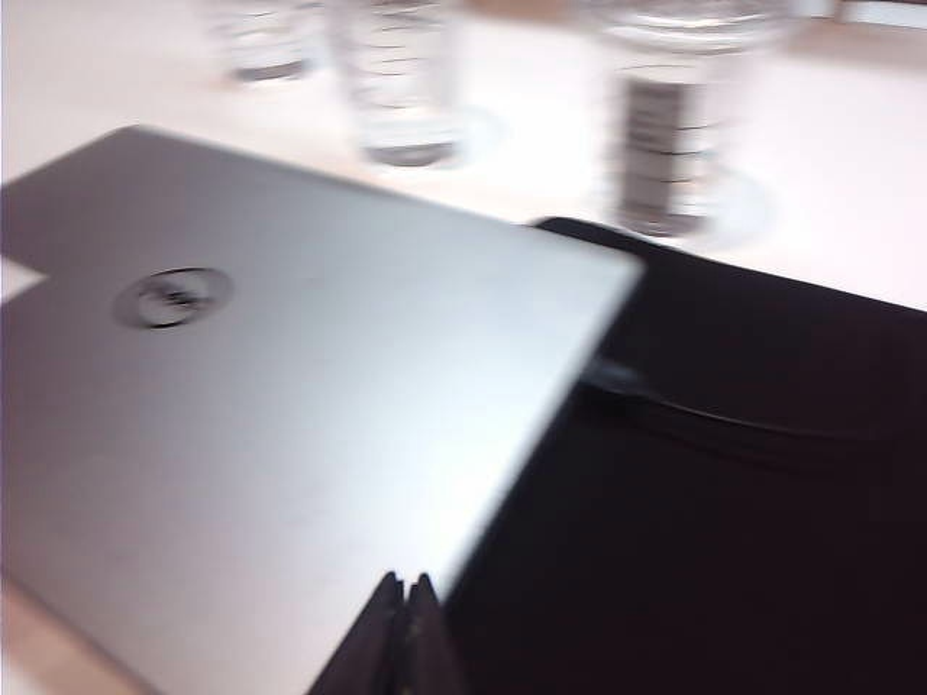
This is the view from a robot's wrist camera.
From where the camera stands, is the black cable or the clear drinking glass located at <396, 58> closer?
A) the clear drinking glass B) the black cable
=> B
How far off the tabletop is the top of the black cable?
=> 1.8 cm.
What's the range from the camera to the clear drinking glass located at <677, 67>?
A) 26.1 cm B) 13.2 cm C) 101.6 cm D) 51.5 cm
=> A
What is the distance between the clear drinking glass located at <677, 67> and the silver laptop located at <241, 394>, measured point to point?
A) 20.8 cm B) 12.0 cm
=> A
